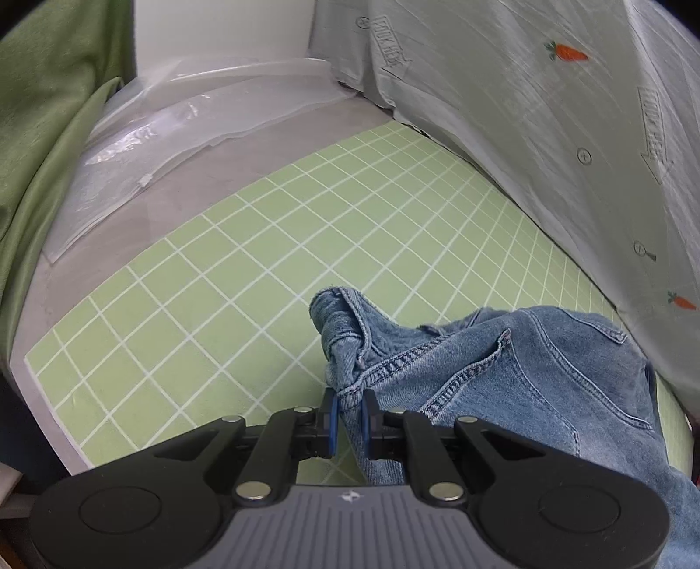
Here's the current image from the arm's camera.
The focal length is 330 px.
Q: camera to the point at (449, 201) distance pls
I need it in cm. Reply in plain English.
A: Relative to the camera, the point at (449, 201) sits at a depth of 44.9 cm.
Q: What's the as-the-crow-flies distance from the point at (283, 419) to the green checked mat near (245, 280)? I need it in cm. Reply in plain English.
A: As the crow flies, the point at (283, 419) to the green checked mat near (245, 280) is 20.9 cm.
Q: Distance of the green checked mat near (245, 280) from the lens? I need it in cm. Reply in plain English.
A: The camera sees the green checked mat near (245, 280) at a depth of 27.8 cm.
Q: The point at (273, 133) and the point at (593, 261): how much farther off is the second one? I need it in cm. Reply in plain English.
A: Relative to the point at (273, 133), the point at (593, 261) is further back by 8.7 cm.
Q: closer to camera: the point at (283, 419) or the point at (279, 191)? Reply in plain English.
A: Of the two, the point at (283, 419) and the point at (279, 191), the one nearest the camera is the point at (283, 419).
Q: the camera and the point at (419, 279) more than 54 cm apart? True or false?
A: false
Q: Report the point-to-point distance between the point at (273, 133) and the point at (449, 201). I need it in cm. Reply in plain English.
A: Taking depth into account, the point at (273, 133) and the point at (449, 201) are 27.6 cm apart.
